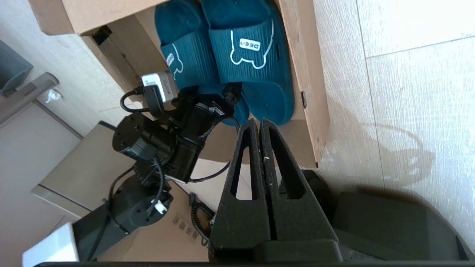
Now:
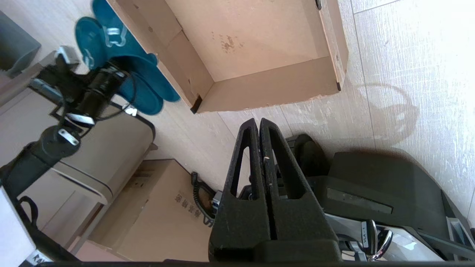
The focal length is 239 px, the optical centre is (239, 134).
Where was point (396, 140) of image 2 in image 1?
[407, 182]
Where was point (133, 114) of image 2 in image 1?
hidden
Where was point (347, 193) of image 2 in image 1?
[355, 249]
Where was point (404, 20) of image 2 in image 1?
[423, 68]
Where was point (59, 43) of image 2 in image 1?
[51, 65]
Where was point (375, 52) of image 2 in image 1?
[388, 97]
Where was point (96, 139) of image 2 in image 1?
[89, 164]
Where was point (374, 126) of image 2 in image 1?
[384, 167]
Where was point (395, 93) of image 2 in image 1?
[409, 138]
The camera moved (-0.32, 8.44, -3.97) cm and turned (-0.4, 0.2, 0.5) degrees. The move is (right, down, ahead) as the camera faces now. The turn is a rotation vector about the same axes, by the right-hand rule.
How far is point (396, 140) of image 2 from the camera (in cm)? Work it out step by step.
Match in image 1: (407, 182)
Lens distortion: small
With the camera's turn undone = (407, 182) rotated by (0.4, -0.2, -0.5) degrees = (406, 179)
Parallax in y = 179 − 140 = 39 px
Pixels from centre = 179 − 134 = 45 px
Depth = (focal length × move down − pixels from centre × move ahead) ÷ parallax = (239 × 8.44 − 45 × (-3.97)) ÷ 39 = (2017.16 − (-178.65)) ÷ 39 = 2195.81 ÷ 39 = 56.3 cm
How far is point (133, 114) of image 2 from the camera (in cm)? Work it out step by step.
Match in image 1: hidden, so can't triangulate
Depth by eye ≈ 93.4 cm
